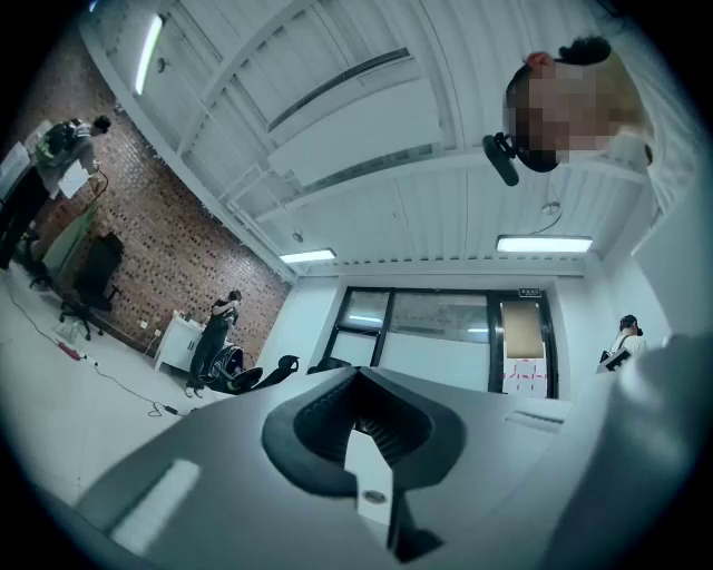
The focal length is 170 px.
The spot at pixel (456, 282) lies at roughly two hundred thirty-one centimetres from the camera.
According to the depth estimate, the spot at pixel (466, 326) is two hundred eight centimetres from the camera.
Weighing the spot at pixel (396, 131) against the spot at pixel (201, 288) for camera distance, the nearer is the spot at pixel (396, 131).
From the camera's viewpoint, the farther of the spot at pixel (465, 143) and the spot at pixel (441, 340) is the spot at pixel (441, 340).
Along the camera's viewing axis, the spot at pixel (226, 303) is one hundred ninety-seven centimetres out.
